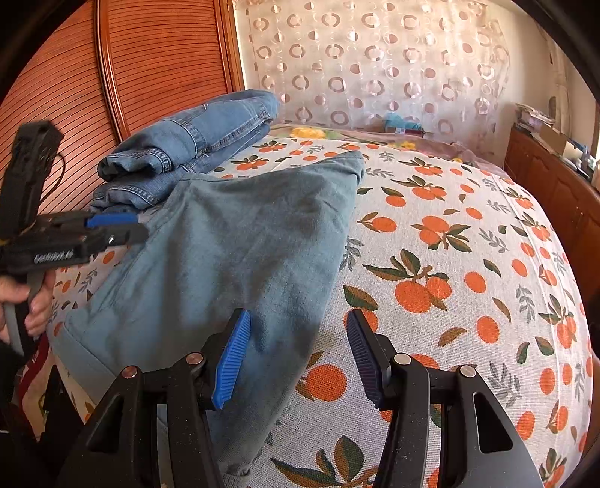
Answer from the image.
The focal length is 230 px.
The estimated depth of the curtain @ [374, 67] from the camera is 129.6 centimetres.
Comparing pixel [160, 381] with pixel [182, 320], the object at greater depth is pixel [182, 320].
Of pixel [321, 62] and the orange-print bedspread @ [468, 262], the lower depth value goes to the orange-print bedspread @ [468, 262].
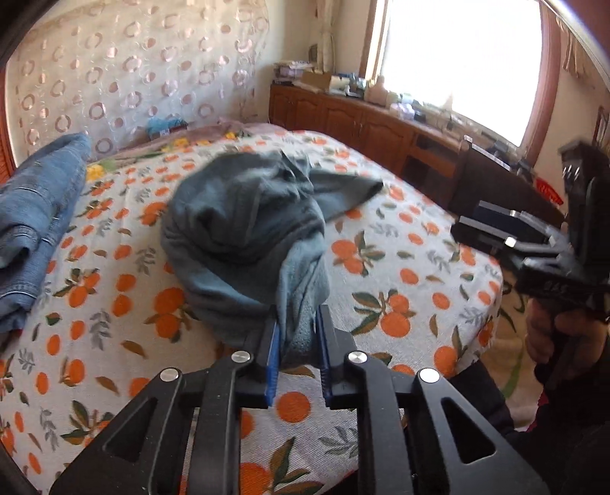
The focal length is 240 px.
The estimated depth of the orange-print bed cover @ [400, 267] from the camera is 21.4 centimetres.
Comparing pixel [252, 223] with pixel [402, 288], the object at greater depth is pixel [402, 288].
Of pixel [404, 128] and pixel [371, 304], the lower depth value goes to pixel [371, 304].
